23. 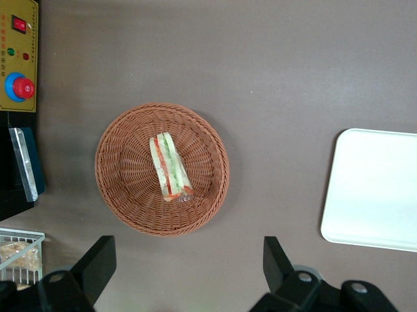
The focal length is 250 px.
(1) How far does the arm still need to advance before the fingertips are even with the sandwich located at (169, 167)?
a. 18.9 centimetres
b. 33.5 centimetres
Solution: b
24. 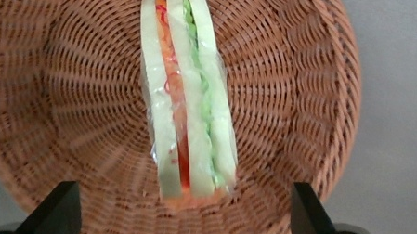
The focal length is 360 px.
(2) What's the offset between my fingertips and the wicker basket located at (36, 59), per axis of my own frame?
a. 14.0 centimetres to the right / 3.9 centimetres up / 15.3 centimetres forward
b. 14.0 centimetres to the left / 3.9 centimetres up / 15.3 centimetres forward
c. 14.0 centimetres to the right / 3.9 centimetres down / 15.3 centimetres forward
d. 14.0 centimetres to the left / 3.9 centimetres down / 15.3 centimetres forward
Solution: b
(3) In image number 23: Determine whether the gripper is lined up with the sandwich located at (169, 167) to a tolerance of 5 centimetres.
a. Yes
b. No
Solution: b
